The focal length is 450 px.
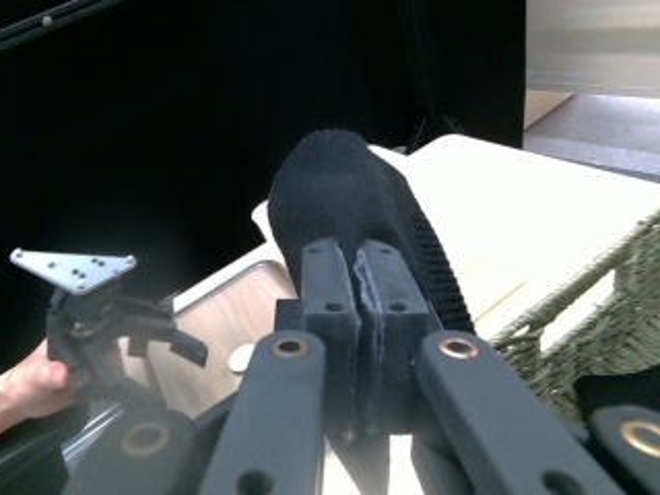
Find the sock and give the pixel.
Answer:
(339,196)

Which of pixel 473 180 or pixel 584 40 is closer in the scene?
pixel 473 180

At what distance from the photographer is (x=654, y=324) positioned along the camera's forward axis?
0.368m

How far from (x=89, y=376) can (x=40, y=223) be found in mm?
1005

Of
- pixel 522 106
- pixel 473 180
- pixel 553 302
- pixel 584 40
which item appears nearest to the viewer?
pixel 553 302

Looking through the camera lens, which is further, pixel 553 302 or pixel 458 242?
pixel 458 242

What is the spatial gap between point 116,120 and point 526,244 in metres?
1.080

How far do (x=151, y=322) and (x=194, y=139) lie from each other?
3.232 feet

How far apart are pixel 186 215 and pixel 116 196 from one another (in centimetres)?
21.2

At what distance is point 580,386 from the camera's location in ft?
1.123

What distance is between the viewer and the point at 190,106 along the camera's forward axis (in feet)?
4.081

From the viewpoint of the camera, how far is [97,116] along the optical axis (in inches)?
44.45

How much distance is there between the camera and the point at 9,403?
0.396m

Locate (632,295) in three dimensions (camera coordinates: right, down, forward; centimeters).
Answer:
(21.9, 3.5, 33.5)

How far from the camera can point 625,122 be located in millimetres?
1780

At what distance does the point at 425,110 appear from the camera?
1.623 meters

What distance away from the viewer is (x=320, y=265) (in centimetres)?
9.7

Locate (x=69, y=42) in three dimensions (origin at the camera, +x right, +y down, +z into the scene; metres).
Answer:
(-0.628, -0.494, 1.034)
